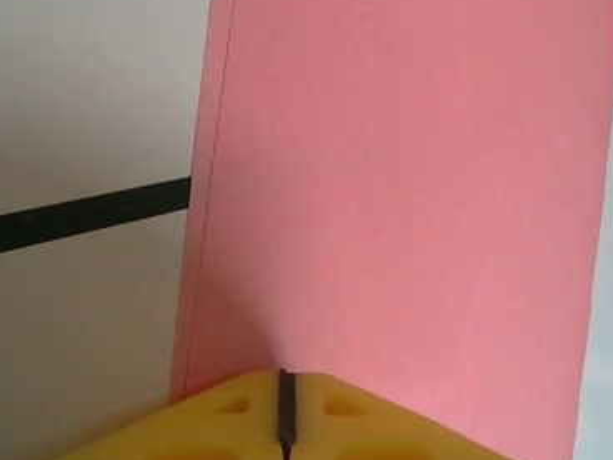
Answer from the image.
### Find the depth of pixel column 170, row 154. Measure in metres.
about 0.080 metres

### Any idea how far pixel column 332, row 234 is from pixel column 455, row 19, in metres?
about 0.043 metres

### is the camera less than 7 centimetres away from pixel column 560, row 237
no

